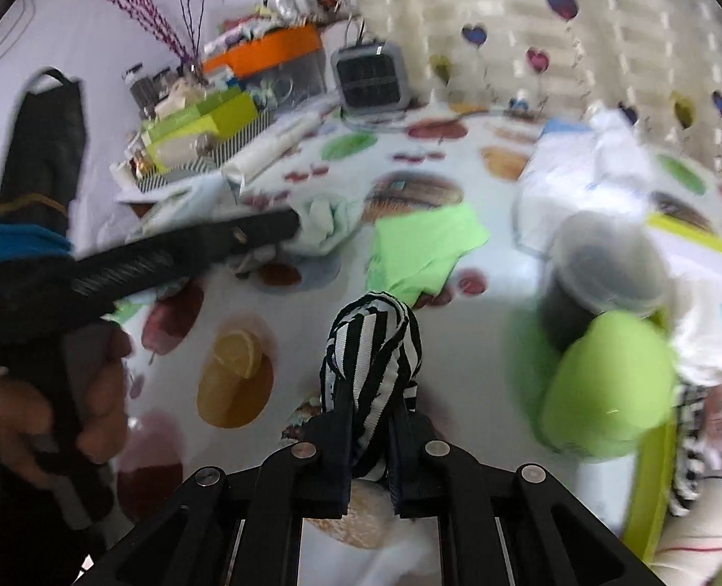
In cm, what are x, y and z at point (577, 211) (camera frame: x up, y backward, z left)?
(5.1, -14.9, -12.9)

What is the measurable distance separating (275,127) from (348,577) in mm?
726

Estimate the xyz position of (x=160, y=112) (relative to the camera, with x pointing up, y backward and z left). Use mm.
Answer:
(422, -518, 458)

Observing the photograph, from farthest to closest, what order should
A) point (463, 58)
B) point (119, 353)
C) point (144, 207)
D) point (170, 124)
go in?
point (144, 207)
point (170, 124)
point (463, 58)
point (119, 353)

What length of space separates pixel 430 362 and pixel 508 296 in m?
0.07

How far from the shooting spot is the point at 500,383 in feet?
0.50

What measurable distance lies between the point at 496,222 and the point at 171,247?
22.9 centimetres

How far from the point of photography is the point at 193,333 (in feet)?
0.78

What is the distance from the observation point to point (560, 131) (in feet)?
0.64

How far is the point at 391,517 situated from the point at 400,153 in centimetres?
35.9

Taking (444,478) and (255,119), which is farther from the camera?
(255,119)

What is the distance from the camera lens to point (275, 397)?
180 millimetres

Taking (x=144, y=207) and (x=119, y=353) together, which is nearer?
(x=119, y=353)

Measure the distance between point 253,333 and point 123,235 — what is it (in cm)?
104.5

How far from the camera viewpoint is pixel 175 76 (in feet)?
2.56

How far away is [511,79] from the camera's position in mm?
427

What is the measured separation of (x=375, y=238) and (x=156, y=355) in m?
0.22

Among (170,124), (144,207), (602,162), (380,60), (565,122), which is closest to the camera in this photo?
(602,162)

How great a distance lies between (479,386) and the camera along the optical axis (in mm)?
154

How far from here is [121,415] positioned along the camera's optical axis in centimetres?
11.2

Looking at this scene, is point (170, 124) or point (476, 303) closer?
point (476, 303)

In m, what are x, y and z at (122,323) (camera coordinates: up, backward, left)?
(-0.031, -0.281, 0.274)

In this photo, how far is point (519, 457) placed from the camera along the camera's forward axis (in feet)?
0.41
